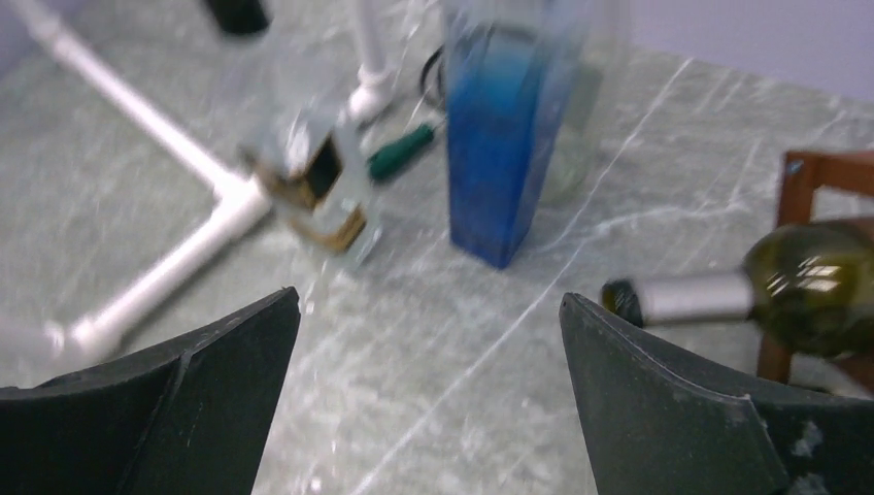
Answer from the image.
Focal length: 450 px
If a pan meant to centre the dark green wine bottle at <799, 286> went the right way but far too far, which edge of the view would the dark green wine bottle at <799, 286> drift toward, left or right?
Left.
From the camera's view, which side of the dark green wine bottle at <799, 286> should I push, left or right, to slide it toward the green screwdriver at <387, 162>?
Right.
